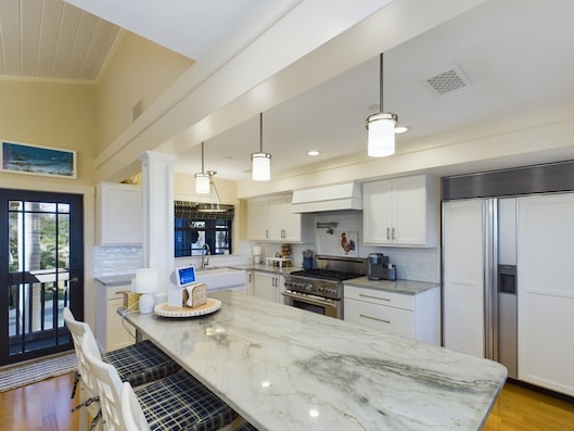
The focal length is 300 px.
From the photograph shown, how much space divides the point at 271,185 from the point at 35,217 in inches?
116

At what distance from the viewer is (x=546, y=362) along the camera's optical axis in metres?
2.59

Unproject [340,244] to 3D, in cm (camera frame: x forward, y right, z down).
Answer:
(439, 78, 43)

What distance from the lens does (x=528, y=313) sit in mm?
2688

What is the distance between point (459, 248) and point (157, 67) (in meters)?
3.29

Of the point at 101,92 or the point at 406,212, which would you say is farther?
the point at 101,92

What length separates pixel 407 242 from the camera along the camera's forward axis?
10.9 ft

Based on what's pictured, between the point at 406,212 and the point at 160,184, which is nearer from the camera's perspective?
the point at 160,184

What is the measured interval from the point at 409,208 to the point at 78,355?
10.1 ft

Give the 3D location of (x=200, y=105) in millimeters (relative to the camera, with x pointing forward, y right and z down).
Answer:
(1779, -497, -631)

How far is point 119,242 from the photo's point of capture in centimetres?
390

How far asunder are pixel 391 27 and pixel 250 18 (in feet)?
2.26

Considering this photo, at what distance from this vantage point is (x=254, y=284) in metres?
4.98

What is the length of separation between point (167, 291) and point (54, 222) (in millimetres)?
2384

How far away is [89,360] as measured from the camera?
1179mm

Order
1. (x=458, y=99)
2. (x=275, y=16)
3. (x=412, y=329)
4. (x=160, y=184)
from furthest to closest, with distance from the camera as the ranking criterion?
(x=412, y=329) > (x=160, y=184) > (x=458, y=99) > (x=275, y=16)

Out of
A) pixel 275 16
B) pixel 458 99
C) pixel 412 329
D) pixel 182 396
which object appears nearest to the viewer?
pixel 275 16

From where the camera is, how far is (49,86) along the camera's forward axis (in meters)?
3.77

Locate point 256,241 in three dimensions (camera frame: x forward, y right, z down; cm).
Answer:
(552, -54, 48)

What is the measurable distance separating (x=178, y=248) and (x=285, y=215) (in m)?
1.75

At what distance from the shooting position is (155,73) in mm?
2453

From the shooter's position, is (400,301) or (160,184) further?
(400,301)

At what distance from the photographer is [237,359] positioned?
1.38 meters
